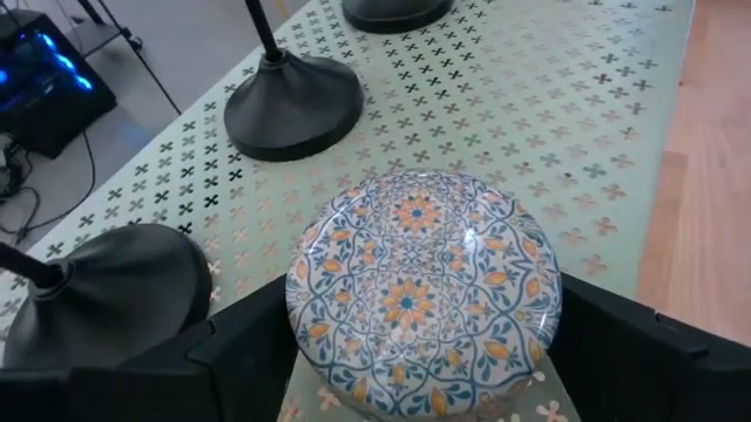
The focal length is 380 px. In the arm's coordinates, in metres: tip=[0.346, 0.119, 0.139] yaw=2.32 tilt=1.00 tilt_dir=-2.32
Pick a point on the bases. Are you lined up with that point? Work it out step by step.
Bases: at (295, 103)
Spot straight below the gripper: (413, 281)
Offset right in the picture: about -0.046 m
Offset up in the picture: about 0.086 m
Picture right, in the arm's axes = (cos(yaw), sin(yaw)) = (cos(2.32), sin(2.32)) = (-0.681, 0.732)
Picture up, in the arm's axes = (-sin(yaw), cos(yaw)) = (-0.732, -0.681)
Move = offset right * picture right + offset up * picture up = -0.046 * (-0.681, 0.732) + 0.086 * (-0.732, -0.681) = (-0.032, -0.092) m
Target = tip + move = (0.346, 0.119) + (-0.032, -0.092) = (0.314, 0.027) m
Distance to move = sqrt((-0.032)^2 + (-0.092)^2) = 0.097 m
Lined up (within 0.02 m)? 0.097 >= 0.02, so no
